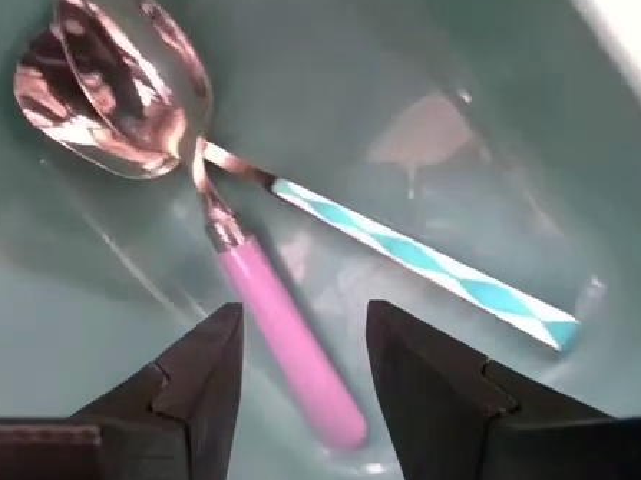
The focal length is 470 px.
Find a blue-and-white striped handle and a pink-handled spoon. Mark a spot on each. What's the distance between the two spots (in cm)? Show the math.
Blue-and-white striped handle: pixel (423, 265), depth ~ 13.6 cm
Pink-handled spoon: pixel (287, 338), depth ~ 14.7 cm
Gap in the image plane ~ 4.6 cm
Depth gap = 14.7 - 13.6 = 1.1 cm
Total distance = sqrt(gap in the image plane**2 + depth gap**2) = sqrt(4.6**2 + 1.1**2) = 4.7 cm
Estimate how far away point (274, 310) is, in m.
0.145
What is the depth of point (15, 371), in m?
0.114
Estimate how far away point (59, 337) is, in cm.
12.9
